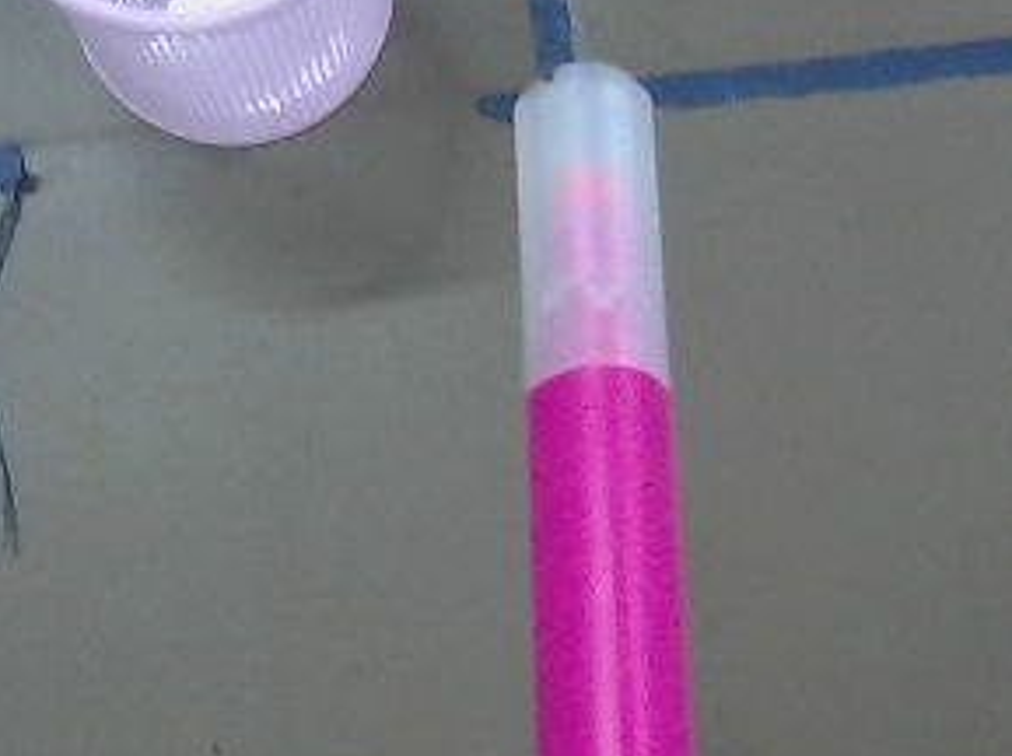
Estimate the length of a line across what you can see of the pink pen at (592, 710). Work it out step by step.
True size ~ 1.5 cm
Edges: (537, 713), (688, 706)
Apparent size = sqrt((688 - 537)**2 + (713 - 706)**2) = 151 px
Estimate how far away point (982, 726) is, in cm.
42.1
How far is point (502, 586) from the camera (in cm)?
41.8
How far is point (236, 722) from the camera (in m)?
0.414
